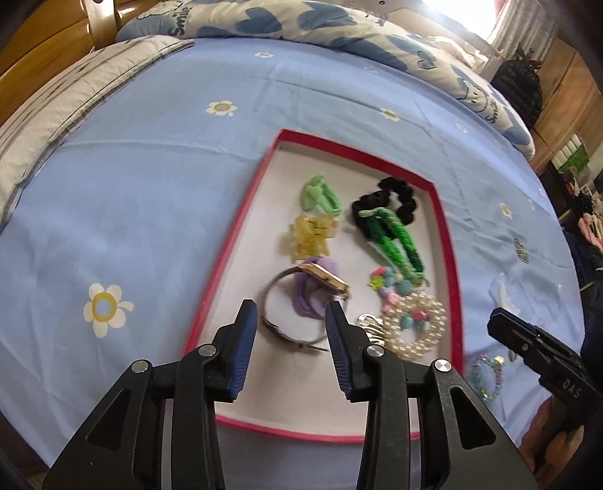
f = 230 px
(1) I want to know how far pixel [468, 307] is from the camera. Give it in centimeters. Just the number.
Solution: 20.8
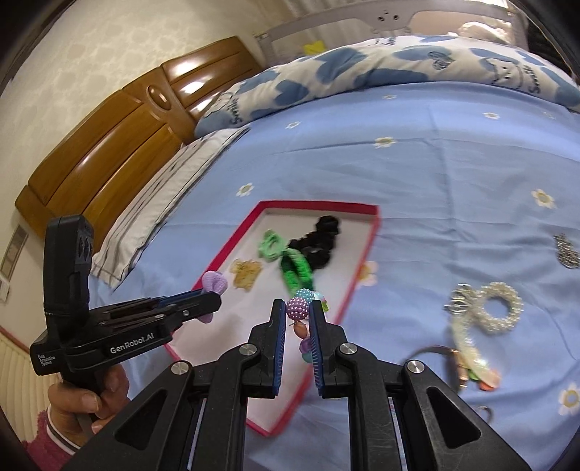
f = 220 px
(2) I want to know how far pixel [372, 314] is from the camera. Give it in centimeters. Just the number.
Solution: 21.3
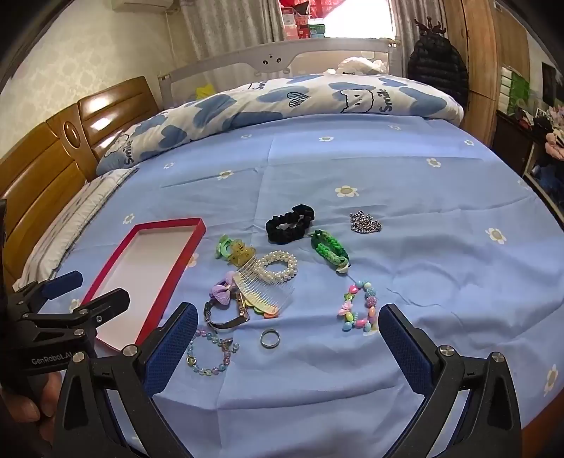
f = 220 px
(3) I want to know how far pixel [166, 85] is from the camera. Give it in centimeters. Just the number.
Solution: 126.5
